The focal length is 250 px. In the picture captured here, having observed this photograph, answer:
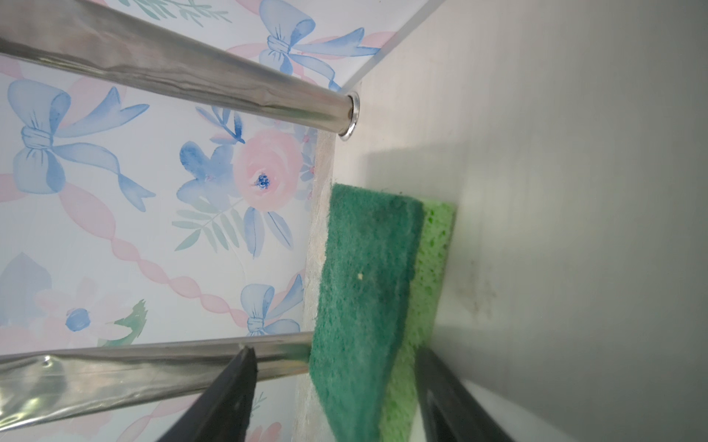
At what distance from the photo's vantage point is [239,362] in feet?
0.274

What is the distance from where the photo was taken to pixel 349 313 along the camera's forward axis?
11.7cm

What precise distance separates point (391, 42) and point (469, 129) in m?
0.253

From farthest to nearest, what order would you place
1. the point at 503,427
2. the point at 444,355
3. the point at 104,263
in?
the point at 104,263
the point at 444,355
the point at 503,427

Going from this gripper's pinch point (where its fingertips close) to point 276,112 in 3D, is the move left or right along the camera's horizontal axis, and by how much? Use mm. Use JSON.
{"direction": "left", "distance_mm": 36}

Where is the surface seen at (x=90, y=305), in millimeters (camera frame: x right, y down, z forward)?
(-362, 118, 367)

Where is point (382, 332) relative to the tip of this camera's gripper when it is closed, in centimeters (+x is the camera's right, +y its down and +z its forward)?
(1.9, -1.1, 0.0)

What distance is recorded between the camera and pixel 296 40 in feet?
1.028

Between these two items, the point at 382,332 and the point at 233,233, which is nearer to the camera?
the point at 382,332

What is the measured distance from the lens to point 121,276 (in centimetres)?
38.2

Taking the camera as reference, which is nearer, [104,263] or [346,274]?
[346,274]

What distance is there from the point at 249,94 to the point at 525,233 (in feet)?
0.501

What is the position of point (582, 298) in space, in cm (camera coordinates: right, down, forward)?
(5.7, 1.7, 5.7)

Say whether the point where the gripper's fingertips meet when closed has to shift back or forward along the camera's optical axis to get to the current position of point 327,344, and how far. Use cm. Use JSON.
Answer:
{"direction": "forward", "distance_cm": 4.2}

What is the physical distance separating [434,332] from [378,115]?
0.111 meters

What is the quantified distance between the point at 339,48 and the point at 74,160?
40.4cm

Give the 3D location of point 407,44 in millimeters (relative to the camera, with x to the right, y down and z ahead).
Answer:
(36, -84, 125)

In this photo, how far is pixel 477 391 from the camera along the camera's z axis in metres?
0.078

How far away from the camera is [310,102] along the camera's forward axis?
0.532 ft

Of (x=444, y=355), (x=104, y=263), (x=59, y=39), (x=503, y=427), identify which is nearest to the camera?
(x=503, y=427)

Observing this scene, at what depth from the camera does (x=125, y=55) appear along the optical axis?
12.4 centimetres

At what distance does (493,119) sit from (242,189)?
0.434m

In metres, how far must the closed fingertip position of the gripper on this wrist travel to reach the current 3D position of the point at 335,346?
0.035

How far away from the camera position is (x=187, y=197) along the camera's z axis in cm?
41.9

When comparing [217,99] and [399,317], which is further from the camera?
[217,99]

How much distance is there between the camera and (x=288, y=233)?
489mm

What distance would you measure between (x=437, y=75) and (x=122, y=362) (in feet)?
0.671
